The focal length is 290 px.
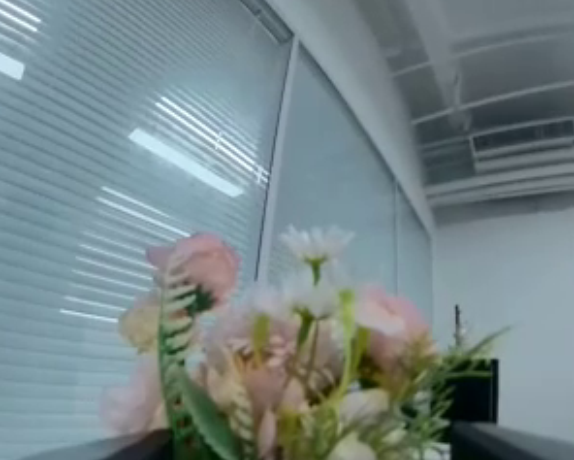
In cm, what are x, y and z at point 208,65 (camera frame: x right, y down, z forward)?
(-19.8, -42.6, 71.5)

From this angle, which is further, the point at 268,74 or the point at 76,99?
the point at 268,74

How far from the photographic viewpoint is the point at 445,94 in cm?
207.6

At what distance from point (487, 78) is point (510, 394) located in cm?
254.9

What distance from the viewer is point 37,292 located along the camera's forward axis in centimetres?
34.9

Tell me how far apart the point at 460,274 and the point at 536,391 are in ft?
3.836

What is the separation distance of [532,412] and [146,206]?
2777 mm

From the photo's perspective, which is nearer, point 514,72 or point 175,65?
point 175,65

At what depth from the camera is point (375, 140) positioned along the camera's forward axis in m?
1.565

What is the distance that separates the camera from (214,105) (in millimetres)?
703

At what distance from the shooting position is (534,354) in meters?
1.736

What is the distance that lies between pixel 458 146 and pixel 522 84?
770 millimetres

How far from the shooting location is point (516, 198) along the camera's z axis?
235.3 cm

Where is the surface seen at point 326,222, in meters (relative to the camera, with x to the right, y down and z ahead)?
(0.137, -0.029, 1.011)

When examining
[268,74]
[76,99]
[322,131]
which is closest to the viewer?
[76,99]

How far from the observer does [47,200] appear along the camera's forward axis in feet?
1.272

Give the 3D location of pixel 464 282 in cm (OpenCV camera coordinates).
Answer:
(155.3, 41.0, 227.5)

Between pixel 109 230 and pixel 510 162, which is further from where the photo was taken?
pixel 510 162

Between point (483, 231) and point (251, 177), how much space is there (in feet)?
8.203

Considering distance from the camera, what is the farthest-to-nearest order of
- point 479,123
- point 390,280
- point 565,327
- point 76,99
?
1. point 479,123
2. point 565,327
3. point 390,280
4. point 76,99

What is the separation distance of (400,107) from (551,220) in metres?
1.685

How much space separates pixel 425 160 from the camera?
2.655 metres

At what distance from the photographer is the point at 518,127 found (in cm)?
187.4
